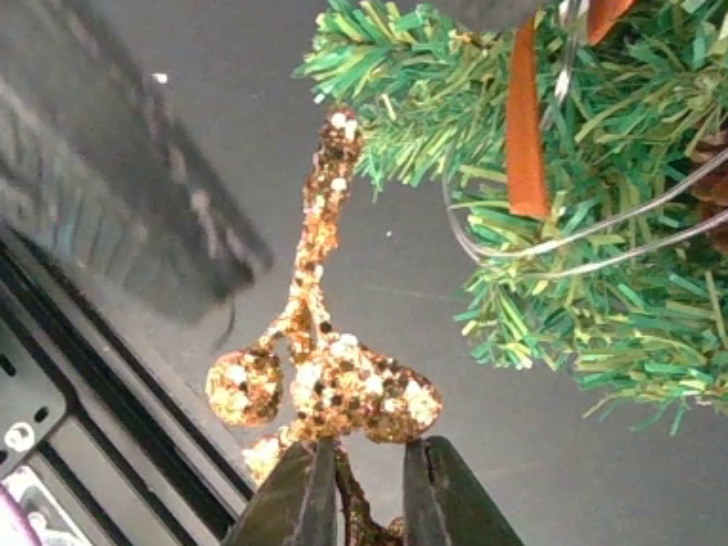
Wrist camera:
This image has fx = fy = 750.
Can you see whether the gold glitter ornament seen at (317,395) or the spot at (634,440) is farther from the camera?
the spot at (634,440)
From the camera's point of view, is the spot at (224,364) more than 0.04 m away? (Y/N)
Y
